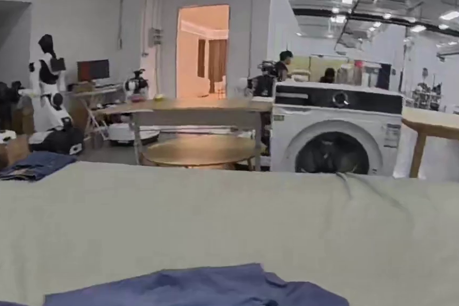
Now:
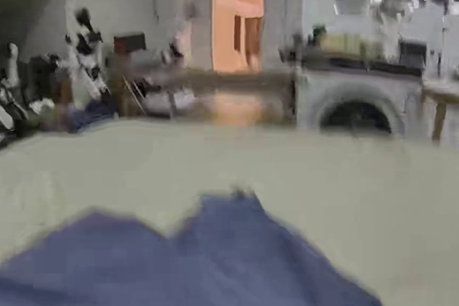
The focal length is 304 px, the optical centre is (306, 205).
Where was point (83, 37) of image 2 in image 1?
[46, 64]
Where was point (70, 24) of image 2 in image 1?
[33, 50]
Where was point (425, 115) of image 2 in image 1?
[404, 146]
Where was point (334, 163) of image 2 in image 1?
[327, 218]
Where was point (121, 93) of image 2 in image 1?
[84, 123]
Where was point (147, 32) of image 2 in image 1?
[111, 58]
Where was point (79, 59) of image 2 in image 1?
[42, 86]
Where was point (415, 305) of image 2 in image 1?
out of view
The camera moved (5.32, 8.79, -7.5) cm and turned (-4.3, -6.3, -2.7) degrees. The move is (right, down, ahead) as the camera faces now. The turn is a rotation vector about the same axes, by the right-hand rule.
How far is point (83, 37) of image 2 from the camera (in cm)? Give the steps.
Same point in image 1: (46, 64)
Lens distortion: too large to triangulate
Depth ≈ 266.6 cm
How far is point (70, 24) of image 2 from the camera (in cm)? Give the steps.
Same point in image 1: (33, 50)
Lens distortion: too large to triangulate
Depth ≈ 327.7 cm
